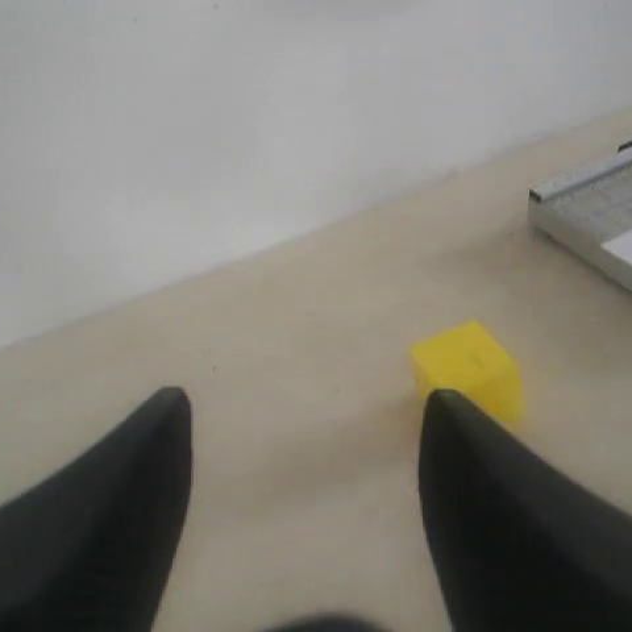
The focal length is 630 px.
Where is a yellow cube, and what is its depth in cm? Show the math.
Position in the image: (464, 361)
Edge pixels: (413, 347), (521, 385)
Size in pixels = √((521 - 413)² + (385 - 347)²) = 114 px
True size ≈ 8.6 cm
Distance from the camera = focal length × true size / size in pixels = 630 × 8.6 / 114 = 47.5 cm
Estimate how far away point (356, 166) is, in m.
0.748
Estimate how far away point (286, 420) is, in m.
0.563
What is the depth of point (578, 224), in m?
0.618
